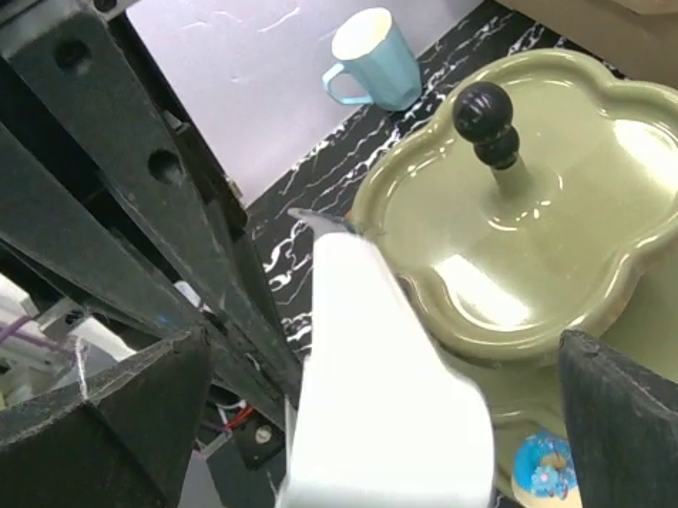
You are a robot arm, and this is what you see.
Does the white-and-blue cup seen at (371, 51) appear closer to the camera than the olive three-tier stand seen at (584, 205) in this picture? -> No.
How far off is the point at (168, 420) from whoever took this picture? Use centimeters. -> Roughly 12.7cm from the viewpoint.
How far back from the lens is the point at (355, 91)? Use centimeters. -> 79.4cm, roughly.
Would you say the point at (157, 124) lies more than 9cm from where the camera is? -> Yes.
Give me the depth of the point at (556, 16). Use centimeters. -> 68.5cm from the camera.
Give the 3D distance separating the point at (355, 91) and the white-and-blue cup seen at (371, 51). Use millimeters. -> About 79mm, straight-line.
